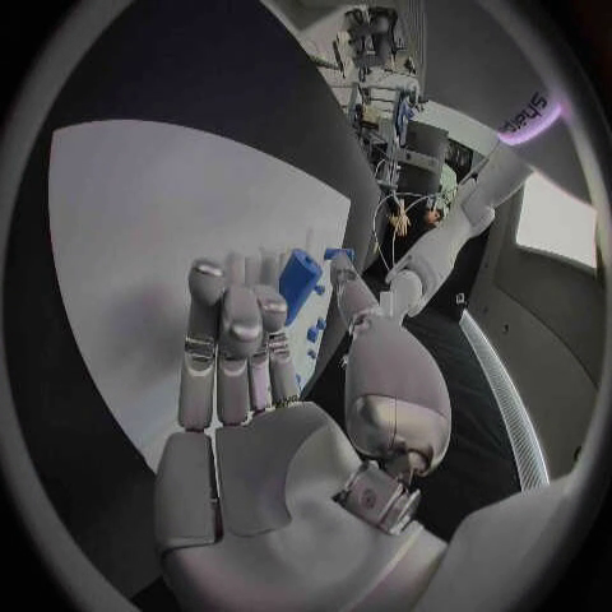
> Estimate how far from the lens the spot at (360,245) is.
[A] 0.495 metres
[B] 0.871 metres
[A]
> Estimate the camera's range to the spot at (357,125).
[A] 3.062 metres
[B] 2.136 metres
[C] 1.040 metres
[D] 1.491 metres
[C]
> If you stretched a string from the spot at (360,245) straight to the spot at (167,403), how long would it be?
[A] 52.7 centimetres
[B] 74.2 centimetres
[A]
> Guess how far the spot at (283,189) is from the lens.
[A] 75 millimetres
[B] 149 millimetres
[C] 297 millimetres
[B]
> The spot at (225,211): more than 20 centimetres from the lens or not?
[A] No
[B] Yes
[A]
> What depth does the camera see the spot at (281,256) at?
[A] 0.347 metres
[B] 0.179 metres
[B]
